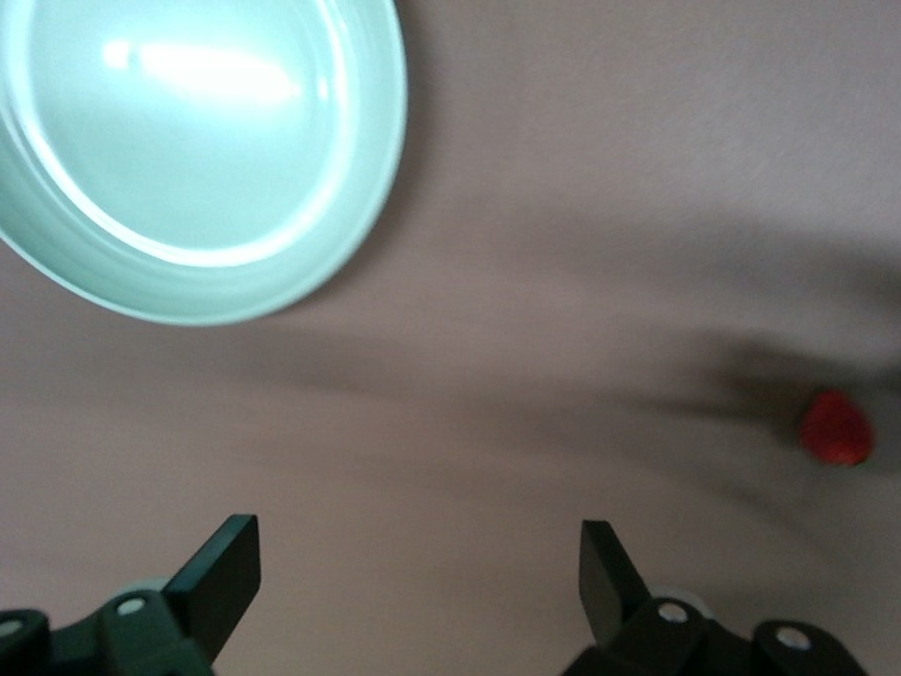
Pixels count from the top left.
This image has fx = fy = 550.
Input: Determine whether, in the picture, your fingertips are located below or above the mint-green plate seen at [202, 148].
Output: Below.
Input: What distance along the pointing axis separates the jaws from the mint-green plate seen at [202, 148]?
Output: 88 millimeters.
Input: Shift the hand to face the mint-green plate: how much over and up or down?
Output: Left: 102 millimeters, up: 142 millimeters.
